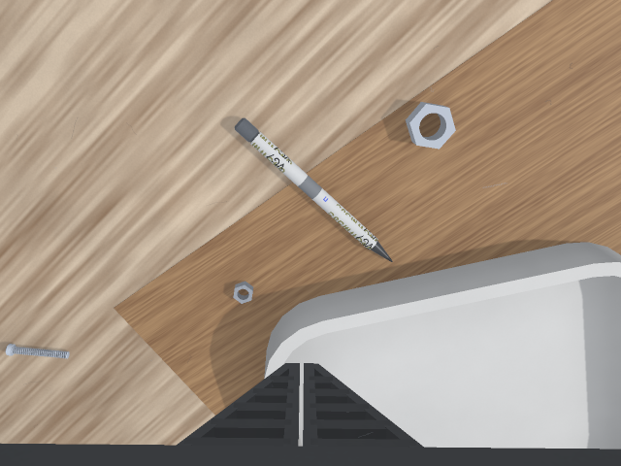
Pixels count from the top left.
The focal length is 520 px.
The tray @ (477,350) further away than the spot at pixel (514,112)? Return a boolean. true
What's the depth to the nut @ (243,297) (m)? roughly 0.277 meters
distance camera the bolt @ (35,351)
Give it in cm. roughly 28.2 centimeters
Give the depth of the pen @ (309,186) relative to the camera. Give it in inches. roughly 10.0 inches
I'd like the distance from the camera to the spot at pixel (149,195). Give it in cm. roughly 26.0 centimeters
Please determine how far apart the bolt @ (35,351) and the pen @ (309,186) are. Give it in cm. roughly 17.3 centimeters
